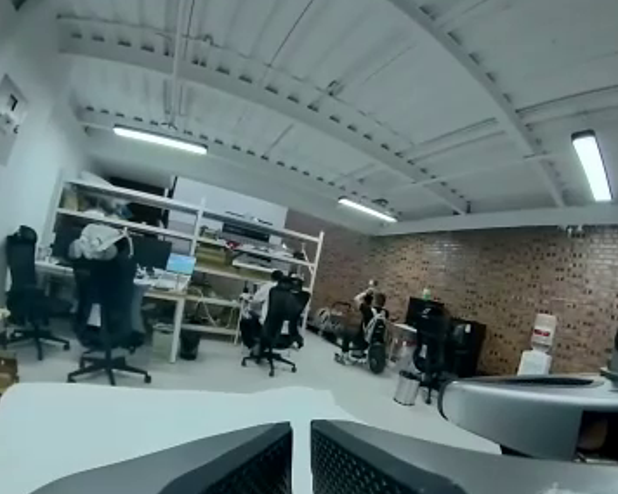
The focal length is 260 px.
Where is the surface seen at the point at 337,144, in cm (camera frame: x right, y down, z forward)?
(35.1, -124.7, 312.6)

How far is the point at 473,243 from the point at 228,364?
3.756 m

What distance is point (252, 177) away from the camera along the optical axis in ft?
13.568

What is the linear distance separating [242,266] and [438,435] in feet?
10.046

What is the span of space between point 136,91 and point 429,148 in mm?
3270

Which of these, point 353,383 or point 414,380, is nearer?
point 414,380

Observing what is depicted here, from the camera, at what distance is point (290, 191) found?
445.2cm

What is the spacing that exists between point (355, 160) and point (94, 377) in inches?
143.26

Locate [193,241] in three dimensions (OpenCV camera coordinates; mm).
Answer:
(-1504, -94, 3237)

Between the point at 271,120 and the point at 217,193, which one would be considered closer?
the point at 271,120

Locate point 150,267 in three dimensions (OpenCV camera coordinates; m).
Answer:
(-1.804, 0.198, 2.663)

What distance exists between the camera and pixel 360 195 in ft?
14.980

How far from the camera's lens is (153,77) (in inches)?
86.30

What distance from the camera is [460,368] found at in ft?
9.284

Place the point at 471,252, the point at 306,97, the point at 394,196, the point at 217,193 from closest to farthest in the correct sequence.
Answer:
the point at 306,97
the point at 471,252
the point at 394,196
the point at 217,193

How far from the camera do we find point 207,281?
3.611m

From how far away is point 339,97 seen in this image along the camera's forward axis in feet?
7.586

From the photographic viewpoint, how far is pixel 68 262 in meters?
2.311

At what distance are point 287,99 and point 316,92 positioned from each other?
0.316 meters

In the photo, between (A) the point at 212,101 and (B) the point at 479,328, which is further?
(B) the point at 479,328

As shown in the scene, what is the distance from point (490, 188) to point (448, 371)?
7.994 feet

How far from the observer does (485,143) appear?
92.33 inches

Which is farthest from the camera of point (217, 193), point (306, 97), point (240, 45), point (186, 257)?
point (217, 193)
